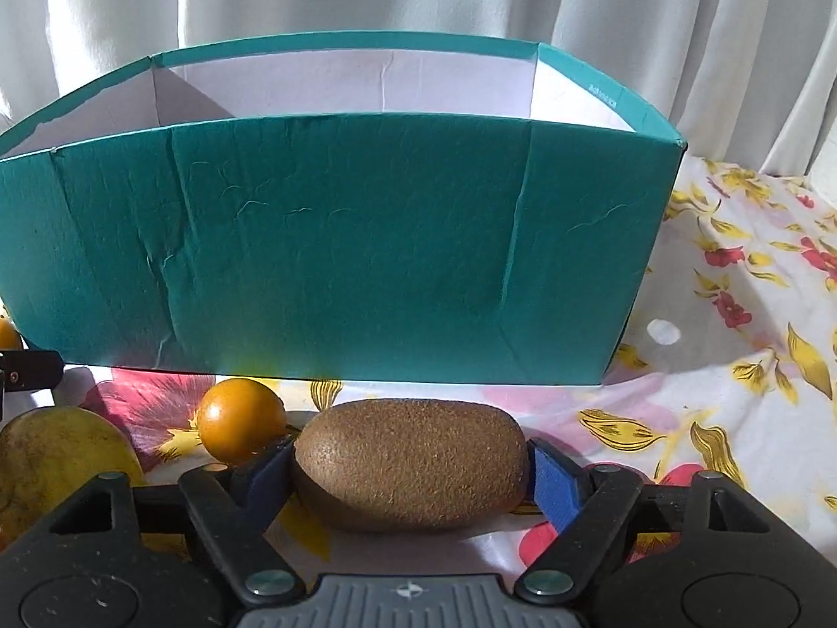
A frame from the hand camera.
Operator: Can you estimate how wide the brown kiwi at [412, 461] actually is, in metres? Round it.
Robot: 0.04 metres
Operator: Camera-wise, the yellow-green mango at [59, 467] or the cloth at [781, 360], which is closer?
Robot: The yellow-green mango
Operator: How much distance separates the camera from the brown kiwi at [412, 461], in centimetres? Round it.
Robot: 11 centimetres
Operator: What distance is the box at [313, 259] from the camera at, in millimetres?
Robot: 144 millimetres
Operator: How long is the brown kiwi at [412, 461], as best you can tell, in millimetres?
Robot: 62 millimetres
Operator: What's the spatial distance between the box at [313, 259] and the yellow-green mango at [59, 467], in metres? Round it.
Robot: 0.10 metres
